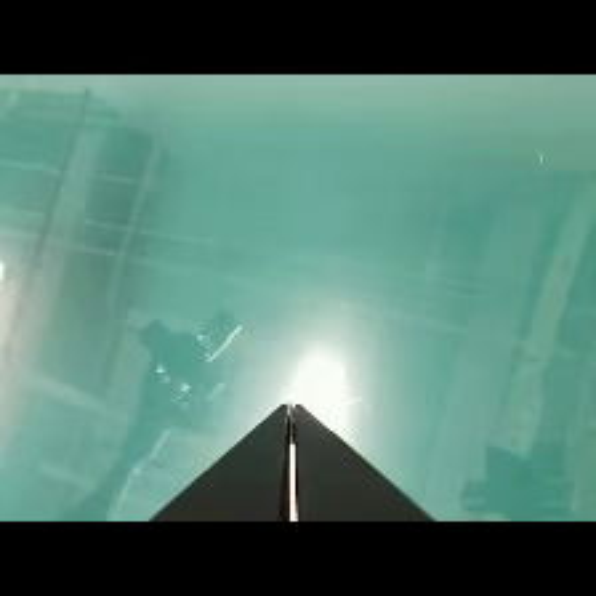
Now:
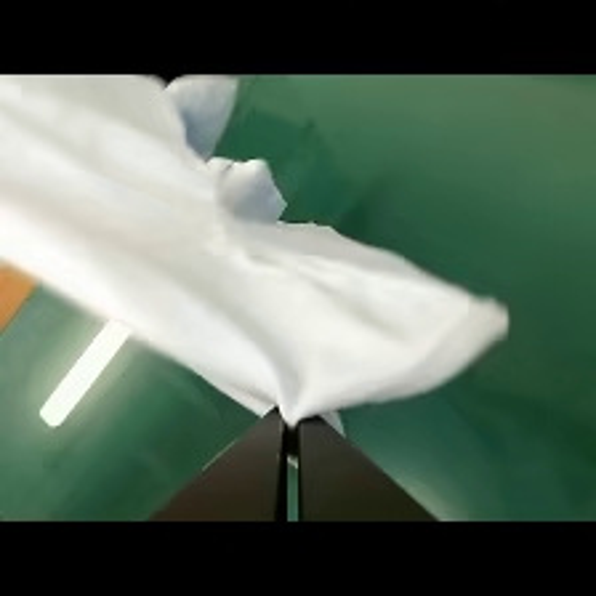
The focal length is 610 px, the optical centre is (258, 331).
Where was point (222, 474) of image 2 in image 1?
on the gripper
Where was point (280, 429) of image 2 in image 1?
on the gripper
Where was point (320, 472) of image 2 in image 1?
on the gripper
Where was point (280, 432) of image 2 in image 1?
on the gripper
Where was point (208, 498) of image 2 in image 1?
on the gripper
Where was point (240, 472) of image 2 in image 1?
on the gripper
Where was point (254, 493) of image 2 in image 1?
on the gripper
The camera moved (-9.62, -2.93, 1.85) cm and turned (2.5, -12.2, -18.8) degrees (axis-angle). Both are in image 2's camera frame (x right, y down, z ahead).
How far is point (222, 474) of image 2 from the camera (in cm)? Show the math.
In image 1: it moves with the camera, so can't triangulate
Estimated depth ≈ 12.2 cm
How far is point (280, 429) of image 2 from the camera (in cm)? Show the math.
In image 1: it moves with the camera, so can't triangulate
Estimated depth ≈ 14.7 cm
